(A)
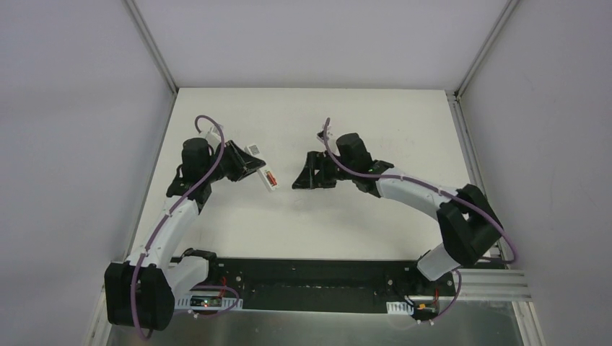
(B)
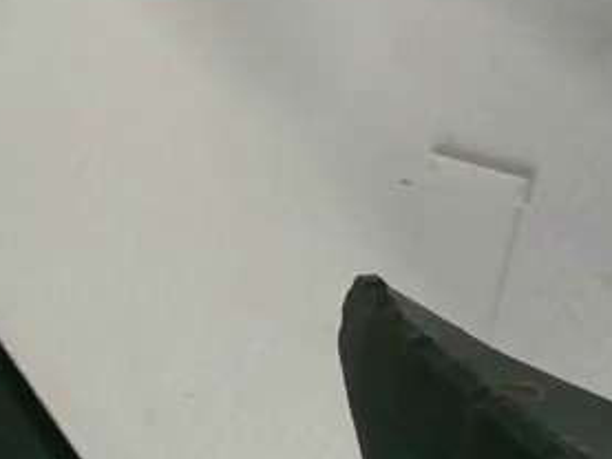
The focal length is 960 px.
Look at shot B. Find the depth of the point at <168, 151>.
30.7 centimeters
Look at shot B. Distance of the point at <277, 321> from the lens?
29.0 centimeters
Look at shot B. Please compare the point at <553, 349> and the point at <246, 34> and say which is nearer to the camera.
the point at <553, 349>
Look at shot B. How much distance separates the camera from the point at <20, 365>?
37.2 centimeters
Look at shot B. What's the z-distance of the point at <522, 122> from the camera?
23.7 centimeters
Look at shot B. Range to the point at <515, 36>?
23.5 centimeters
